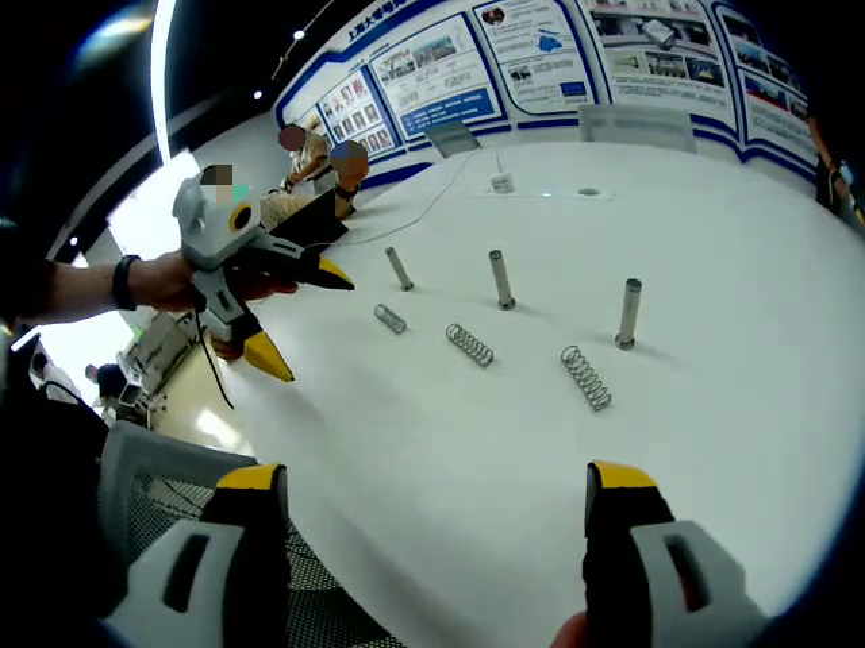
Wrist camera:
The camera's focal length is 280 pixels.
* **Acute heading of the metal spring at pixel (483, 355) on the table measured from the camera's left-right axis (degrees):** 61 degrees
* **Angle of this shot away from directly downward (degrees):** 52 degrees
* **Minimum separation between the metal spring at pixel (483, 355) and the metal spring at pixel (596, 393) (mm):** 54 mm
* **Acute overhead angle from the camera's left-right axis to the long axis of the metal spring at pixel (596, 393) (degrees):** 84 degrees
